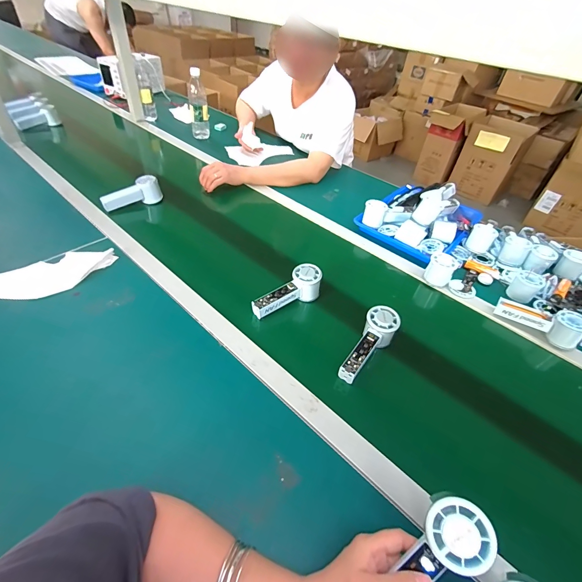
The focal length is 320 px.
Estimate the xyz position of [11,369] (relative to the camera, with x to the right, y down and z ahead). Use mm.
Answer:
(-437, 123, 502)

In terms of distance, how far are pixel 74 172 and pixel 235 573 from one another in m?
1.66

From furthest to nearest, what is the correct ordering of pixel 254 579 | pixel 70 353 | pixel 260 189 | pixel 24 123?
pixel 24 123 → pixel 260 189 → pixel 70 353 → pixel 254 579

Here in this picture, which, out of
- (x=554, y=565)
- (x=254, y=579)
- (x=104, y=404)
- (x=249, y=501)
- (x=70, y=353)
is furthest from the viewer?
(x=554, y=565)

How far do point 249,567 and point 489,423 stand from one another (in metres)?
0.76

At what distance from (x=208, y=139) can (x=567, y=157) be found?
2352 millimetres

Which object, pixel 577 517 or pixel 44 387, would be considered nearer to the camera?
pixel 44 387

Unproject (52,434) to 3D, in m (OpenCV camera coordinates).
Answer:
(-0.333, 0.200, 0.449)

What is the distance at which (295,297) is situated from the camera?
2.098ft

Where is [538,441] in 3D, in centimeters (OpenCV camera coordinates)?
(61.5, 37.4, 79.8)

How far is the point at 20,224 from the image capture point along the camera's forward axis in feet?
3.06

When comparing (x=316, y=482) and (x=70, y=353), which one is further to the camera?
(x=70, y=353)

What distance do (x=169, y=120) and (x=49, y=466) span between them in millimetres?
1386

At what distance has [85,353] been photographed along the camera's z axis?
538mm

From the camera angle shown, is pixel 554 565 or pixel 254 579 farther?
pixel 554 565

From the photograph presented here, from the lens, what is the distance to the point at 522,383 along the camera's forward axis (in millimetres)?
728

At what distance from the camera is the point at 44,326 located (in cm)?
56.5

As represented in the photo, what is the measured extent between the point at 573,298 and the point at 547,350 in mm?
165

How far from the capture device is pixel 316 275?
63.3 cm

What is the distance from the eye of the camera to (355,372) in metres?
0.52

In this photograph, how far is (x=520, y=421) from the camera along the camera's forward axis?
0.80 meters

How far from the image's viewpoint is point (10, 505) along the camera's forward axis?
0.38m

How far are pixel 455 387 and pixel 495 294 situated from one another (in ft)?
0.97
